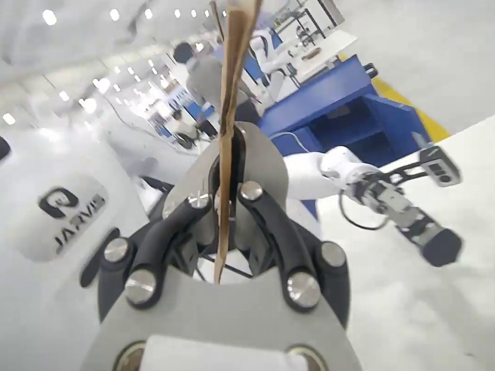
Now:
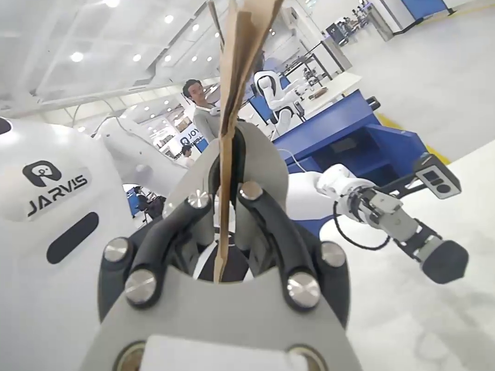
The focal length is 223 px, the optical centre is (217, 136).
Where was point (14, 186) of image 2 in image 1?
[35, 224]
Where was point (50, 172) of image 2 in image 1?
[67, 200]
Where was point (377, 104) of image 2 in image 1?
[375, 72]
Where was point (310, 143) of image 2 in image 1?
[306, 113]
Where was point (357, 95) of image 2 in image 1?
[354, 61]
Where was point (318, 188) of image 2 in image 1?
[322, 171]
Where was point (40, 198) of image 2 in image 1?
[64, 231]
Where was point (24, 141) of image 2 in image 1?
[27, 164]
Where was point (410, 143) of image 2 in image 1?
[407, 117]
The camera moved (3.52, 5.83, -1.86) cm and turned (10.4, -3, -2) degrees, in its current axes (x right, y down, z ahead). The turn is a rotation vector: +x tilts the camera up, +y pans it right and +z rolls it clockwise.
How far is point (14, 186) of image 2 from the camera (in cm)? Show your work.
Same point in image 1: (35, 224)
Lens distortion: too large to triangulate
Depth ≈ 19.4 cm
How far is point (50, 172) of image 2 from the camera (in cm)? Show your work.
Same point in image 1: (67, 200)
Lens distortion: too large to triangulate
Depth ≈ 22.5 cm
